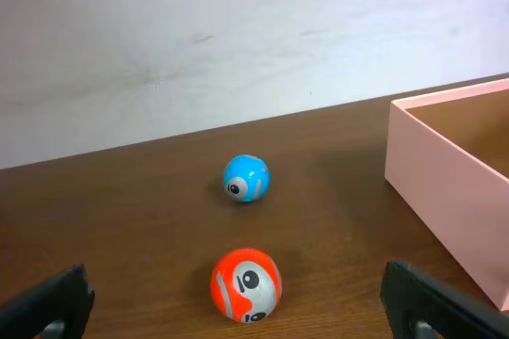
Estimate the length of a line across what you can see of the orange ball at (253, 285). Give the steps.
Real span ≈ 5.6 cm
Edges: (210, 285), (281, 285)
Span in pixels = 281 − 210 = 71 px
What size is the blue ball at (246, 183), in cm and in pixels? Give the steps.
Real span ≈ 5.8 cm
Edges: (246, 154), (246, 201)
Span in pixels = 201 − 154 = 47 px
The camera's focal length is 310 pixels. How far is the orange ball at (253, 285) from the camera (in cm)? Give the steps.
Distance from the camera = focal length × real span / span in pixels = 310 × 5.6 / 71 = 24.5 cm
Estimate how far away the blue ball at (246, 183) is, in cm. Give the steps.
Distance from the camera = focal length × real span / span in pixels = 310 × 5.8 / 47 = 38.3 cm
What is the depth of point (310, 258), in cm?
30.2
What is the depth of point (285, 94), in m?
0.601
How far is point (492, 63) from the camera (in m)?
0.587
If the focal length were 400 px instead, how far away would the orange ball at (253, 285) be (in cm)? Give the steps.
Distance from the camera = focal length × real span / span in pixels = 400 × 5.6 / 71 = 31.5 cm
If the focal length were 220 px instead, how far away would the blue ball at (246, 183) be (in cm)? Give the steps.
Distance from the camera = focal length × real span / span in pixels = 220 × 5.8 / 47 = 27.1 cm
